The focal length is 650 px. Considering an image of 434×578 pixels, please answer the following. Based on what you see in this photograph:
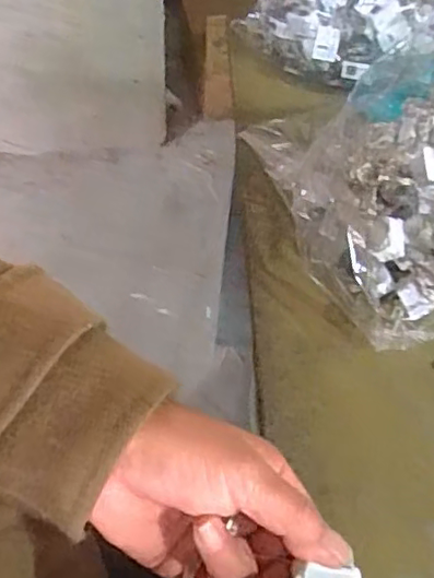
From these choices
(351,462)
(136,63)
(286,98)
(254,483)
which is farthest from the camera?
(136,63)

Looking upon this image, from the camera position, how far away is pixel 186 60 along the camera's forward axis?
4.516 feet

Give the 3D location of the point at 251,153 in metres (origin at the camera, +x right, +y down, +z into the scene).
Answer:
(0.027, -0.107, 0.500)

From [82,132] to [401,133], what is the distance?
3.353ft

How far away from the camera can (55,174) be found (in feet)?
4.445

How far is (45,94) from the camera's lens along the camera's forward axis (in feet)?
4.132

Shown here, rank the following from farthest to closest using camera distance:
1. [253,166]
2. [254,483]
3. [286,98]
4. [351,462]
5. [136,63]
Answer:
1. [136,63]
2. [286,98]
3. [253,166]
4. [351,462]
5. [254,483]

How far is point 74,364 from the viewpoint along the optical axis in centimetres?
29.8

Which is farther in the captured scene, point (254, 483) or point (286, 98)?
point (286, 98)

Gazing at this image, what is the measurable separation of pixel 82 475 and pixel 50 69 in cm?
108.4

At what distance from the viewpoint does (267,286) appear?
0.456 m

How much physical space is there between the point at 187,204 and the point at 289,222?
0.857 meters

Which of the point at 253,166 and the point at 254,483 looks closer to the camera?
the point at 254,483

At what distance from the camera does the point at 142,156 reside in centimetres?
137.5

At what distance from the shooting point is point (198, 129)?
1460 mm

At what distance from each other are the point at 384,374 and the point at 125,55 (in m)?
0.947

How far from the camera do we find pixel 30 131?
1.319m

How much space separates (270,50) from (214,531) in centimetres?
42.9

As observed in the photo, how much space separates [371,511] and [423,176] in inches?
7.92

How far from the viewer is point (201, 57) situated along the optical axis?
1329 millimetres

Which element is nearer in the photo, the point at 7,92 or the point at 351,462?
the point at 351,462

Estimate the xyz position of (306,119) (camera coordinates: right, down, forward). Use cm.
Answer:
(7.2, -13.7, 50.9)

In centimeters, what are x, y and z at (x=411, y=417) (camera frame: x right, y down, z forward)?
(12.2, 7.9, 40.9)
